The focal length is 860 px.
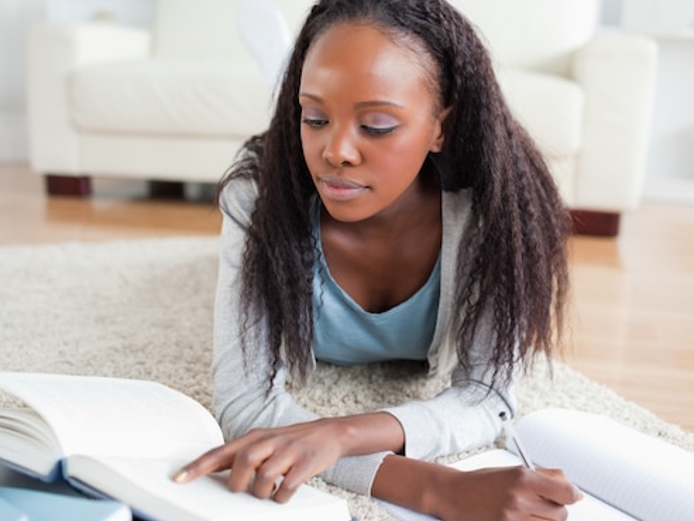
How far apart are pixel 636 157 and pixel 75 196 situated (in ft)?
6.33

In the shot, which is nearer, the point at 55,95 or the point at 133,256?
the point at 133,256

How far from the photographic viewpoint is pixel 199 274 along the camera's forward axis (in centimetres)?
201

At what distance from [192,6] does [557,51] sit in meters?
1.42

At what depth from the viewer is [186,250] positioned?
7.43ft

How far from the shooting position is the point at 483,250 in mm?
1066

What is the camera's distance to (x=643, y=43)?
2.57 metres

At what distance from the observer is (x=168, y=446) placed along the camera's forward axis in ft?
2.57

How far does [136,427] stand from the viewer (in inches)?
30.2

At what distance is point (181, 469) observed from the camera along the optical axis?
2.42 feet

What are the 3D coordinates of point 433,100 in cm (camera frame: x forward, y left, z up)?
(98, -10, 18)

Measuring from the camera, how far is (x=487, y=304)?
1073 mm

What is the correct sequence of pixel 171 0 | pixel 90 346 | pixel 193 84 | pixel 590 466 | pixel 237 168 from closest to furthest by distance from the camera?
pixel 590 466 → pixel 237 168 → pixel 90 346 → pixel 193 84 → pixel 171 0

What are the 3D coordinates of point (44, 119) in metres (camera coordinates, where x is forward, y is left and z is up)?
(2.96, 1.04, 0.48)

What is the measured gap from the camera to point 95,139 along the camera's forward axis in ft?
9.68

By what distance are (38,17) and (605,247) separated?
10.0ft

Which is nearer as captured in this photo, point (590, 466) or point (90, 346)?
point (590, 466)

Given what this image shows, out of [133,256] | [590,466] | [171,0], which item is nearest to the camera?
[590,466]

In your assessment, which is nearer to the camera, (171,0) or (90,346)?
(90,346)

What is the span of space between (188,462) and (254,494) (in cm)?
7

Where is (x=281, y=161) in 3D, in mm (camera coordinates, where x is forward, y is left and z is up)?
(1083, 83, 125)

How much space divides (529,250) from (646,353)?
0.60 metres

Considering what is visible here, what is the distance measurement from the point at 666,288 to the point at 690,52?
1947 millimetres
